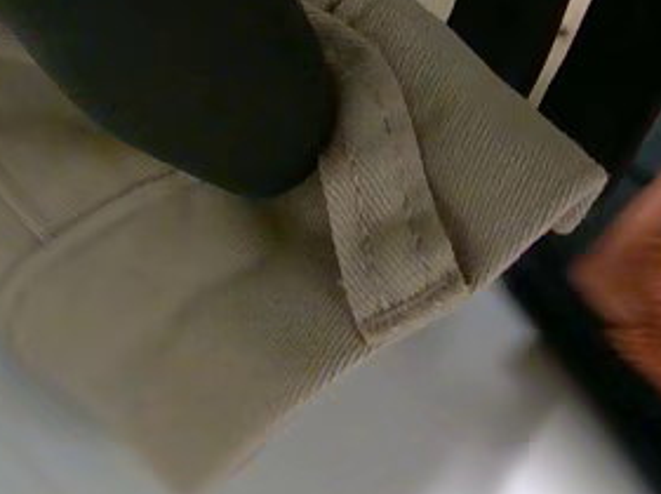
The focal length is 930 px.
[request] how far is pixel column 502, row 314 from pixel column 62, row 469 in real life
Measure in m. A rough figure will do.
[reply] roughly 0.12 metres
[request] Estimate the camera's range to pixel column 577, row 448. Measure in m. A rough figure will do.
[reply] Roughly 0.21 metres.
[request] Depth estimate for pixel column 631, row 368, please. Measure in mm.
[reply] Maybe 204 millimetres.
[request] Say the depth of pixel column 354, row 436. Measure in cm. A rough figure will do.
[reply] It's 18 centimetres away.
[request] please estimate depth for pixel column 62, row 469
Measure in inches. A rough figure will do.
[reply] Its depth is about 6 inches.
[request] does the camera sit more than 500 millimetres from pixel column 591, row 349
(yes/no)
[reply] No
